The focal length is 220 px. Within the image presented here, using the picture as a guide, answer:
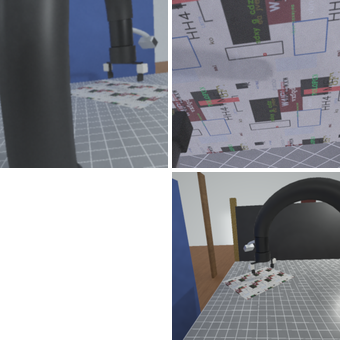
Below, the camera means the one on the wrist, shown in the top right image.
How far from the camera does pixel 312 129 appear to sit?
0.721ft

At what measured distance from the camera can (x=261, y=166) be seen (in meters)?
0.279

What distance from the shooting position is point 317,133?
226 mm

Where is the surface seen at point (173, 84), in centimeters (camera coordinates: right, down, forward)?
(-6.5, 0.1, 17.6)

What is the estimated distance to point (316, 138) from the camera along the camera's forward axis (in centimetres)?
23.1

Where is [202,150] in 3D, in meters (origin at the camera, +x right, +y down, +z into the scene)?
(-0.060, 0.075, 0.249)

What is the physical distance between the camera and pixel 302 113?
20.2 cm

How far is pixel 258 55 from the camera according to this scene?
15.5 centimetres

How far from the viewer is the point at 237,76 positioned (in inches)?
6.66

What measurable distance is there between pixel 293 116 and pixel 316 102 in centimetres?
2.7

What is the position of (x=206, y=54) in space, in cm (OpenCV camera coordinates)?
(-3.5, -2.1, 15.4)

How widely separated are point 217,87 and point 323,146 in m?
0.143

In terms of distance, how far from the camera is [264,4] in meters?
0.128

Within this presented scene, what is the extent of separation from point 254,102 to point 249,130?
4.5 centimetres

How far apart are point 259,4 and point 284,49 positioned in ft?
0.121

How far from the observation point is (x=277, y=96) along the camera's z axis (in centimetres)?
18.5
